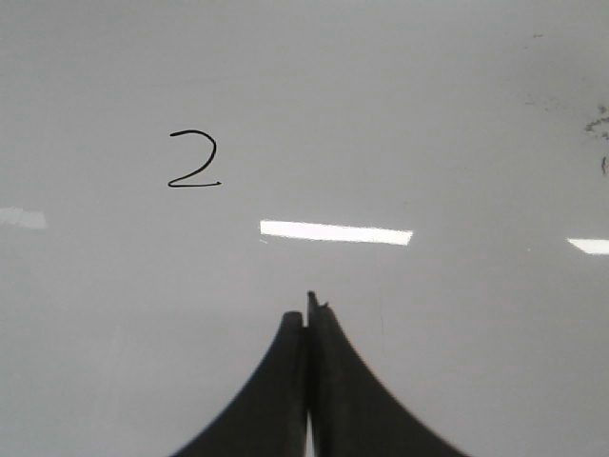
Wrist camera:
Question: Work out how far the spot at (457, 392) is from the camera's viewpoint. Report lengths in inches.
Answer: It's roughly 14.0 in from the lens.

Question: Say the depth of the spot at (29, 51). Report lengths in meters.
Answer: Roughly 0.384 m.

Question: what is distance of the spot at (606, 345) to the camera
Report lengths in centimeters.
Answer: I'd estimate 36.3 cm.

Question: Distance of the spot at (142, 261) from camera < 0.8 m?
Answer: yes

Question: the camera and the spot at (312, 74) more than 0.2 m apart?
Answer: yes

